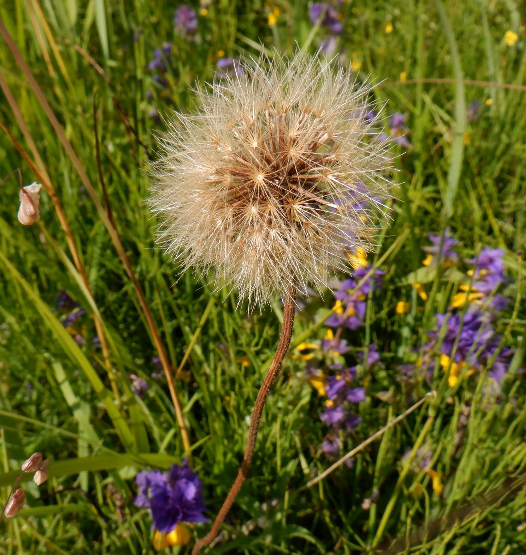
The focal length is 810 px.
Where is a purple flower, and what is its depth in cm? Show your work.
Pixel: (171, 496)
Edges: (135, 481), (207, 519)
Apparent span = √((207 - 135)² + (519 - 481)²) = 81 px
Actual span ≈ 2.1 cm
Distance = focal length × actual span / apparent span = 810 × 2.1 / 81 = 21.0 cm
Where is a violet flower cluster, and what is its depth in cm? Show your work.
Pixel: (468, 317)
Edges: (448, 229), (467, 374)
Apparent span = √((467 - 448)² + (374 - 229)²) = 146 px
Actual span ≈ 4.3 cm
Distance = focal length × actual span / apparent span = 810 × 4.3 / 146 = 23.9 cm
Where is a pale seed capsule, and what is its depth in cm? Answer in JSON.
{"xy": [29, 204], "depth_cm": 17.1}
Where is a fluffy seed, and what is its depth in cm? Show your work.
Pixel: (273, 177)
Edges: (197, 268), (352, 77)
Apparent span = √((352 - 197)² + (268 - 77)²) = 246 px
Actual span ≈ 5.3 cm
Distance = focal length × actual span / apparent span = 810 × 5.3 / 246 = 17.5 cm
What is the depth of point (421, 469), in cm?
22.5
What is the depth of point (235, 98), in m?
0.18
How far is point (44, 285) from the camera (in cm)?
27.0
